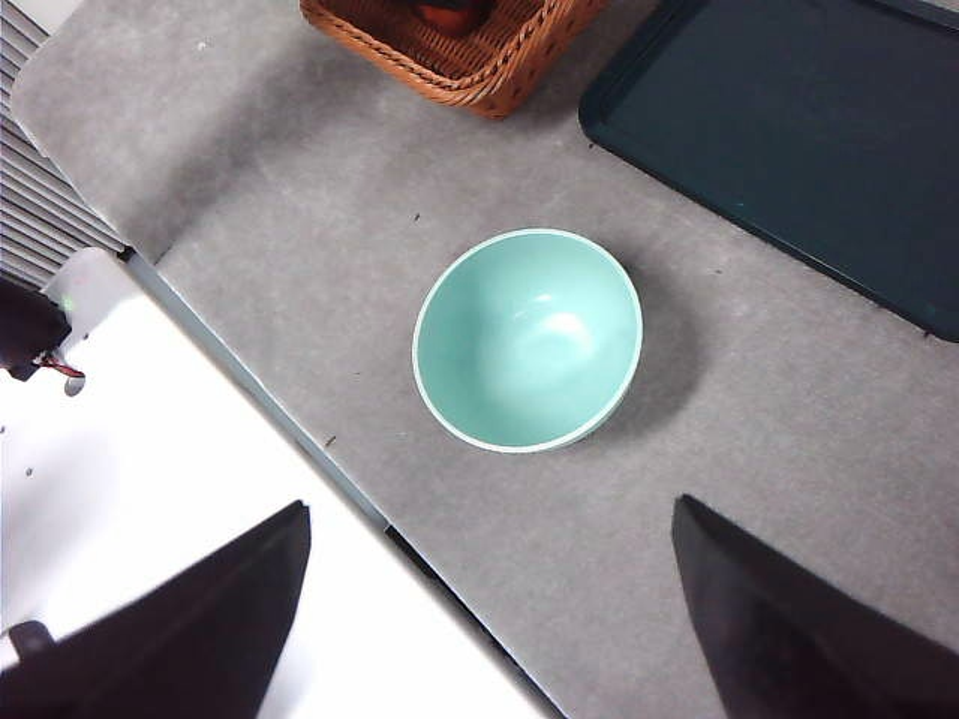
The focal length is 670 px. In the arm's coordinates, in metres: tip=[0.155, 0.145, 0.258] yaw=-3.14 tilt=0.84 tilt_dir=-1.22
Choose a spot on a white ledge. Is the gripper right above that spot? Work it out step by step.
White ledge: at (152, 451)
Where the gripper would land: (661, 604)
Error right in the image ≈ -0.322 m
Error up in the image ≈ 0.098 m
Image right, in the arm's axes = (cos(yaw), sin(yaw)) = (cos(-3.14), sin(-3.14)) = (-1.000, -0.002)
Image up, in the arm's axes = (-sin(yaw), cos(yaw)) = (0.002, -1.000)
Move = error right * image right + error up * image up = -0.322 * (-1.000, -0.002) + 0.098 * (0.002, -1.000) = (0.322, -0.097) m
Goal = tip + move = (0.155, 0.145) + (0.322, -0.097) = (0.477, 0.048) m
Length of the move = sqrt(0.322^2 + (-0.097)^2) = 0.336 m
Lined up (within 0.02 m)? 0.336 >= 0.02, so no
